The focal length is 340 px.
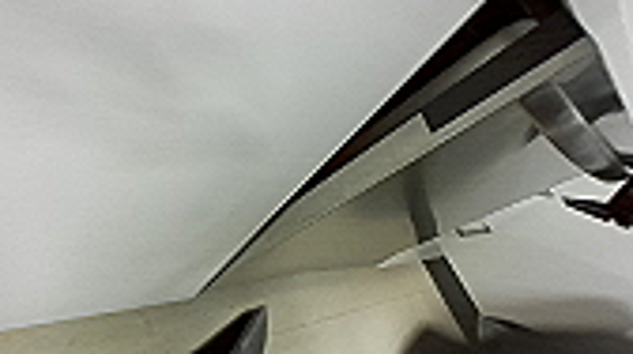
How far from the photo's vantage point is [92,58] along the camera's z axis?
0.745 feet

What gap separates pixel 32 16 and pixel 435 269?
1544 mm

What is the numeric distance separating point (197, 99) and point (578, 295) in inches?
54.52

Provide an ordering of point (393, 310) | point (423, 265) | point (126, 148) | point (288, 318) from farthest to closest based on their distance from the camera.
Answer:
point (423, 265) → point (393, 310) → point (288, 318) → point (126, 148)

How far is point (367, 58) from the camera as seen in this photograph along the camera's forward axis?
0.309m

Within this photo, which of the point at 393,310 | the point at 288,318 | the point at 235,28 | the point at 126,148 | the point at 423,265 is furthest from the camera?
the point at 423,265

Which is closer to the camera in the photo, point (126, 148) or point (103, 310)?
point (126, 148)

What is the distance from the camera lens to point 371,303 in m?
1.155

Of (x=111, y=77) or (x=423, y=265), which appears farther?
(x=423, y=265)

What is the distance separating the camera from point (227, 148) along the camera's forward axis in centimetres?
35.0

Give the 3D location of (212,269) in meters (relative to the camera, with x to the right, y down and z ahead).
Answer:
(-0.193, 0.174, 0.640)

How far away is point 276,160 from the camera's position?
397mm

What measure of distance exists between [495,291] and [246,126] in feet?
4.421

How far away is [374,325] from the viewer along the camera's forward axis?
1105 mm

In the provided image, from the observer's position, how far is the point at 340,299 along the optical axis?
42.82 inches

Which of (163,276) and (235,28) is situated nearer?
(235,28)

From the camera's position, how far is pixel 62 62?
0.732 ft

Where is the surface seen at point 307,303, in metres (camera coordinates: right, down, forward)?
(-0.027, 0.372, 1.006)

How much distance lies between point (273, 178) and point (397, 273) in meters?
1.071

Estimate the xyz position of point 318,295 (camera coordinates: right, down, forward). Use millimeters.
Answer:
(7, 365, 1047)

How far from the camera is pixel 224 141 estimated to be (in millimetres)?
339

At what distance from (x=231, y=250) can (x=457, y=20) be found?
480 millimetres

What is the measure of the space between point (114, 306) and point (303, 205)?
1.351ft
